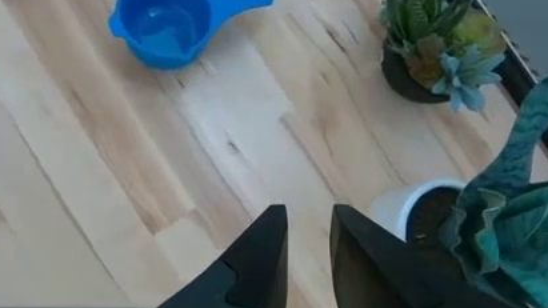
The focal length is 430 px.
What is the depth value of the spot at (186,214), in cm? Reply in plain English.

Measured from the camera, the spot at (186,214) is 37.6 cm away.

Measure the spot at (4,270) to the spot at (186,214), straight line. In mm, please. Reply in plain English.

Taking depth into account, the spot at (4,270) and the spot at (186,214) are 145 mm apart.

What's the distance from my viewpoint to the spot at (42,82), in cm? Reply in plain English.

From the viewpoint of this photo, the spot at (42,82) is 36.9 cm away.

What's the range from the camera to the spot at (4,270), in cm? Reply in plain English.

The depth of the spot at (4,270) is 33.4 cm.

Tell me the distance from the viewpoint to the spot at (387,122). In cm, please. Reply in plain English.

Measured from the camera, the spot at (387,122) is 44.1 cm away.

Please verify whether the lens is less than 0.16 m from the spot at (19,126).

no

